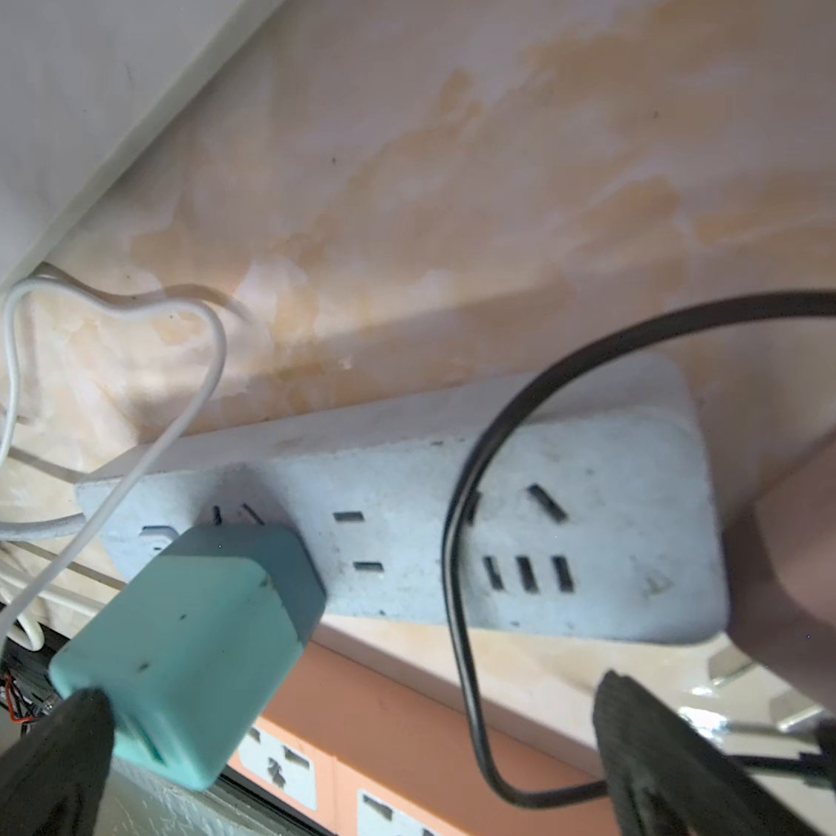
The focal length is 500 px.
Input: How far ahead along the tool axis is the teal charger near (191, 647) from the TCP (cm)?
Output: 0.6 cm
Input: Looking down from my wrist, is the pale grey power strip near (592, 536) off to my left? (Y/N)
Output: N
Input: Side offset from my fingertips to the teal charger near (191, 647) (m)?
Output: left by 0.032 m
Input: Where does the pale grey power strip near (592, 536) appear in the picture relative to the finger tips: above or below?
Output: above
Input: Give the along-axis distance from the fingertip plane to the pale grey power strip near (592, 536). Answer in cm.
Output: 0.9 cm
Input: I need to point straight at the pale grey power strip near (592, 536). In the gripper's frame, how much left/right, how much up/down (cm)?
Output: right by 4.1 cm and up by 3.4 cm
